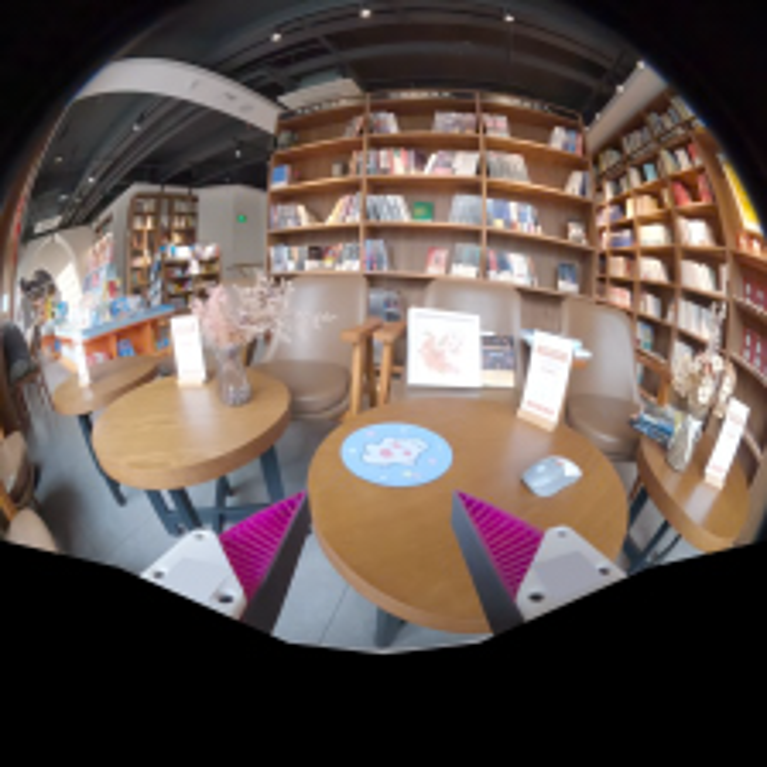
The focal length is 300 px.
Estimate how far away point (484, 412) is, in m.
0.712
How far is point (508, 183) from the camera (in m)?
1.587
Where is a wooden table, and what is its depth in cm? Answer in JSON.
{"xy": [327, 515], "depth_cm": 39.0}
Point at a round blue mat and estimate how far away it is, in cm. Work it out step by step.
Location: (398, 453)
Edge pixels: (340, 453), (450, 453)
Size in the image = 450 − 340 = 110 px
True size ≈ 20.4 cm
Depth = focal length × true size / size in the image = 300 × 20.4 / 110 = 55.6 cm
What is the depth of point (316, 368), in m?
1.301
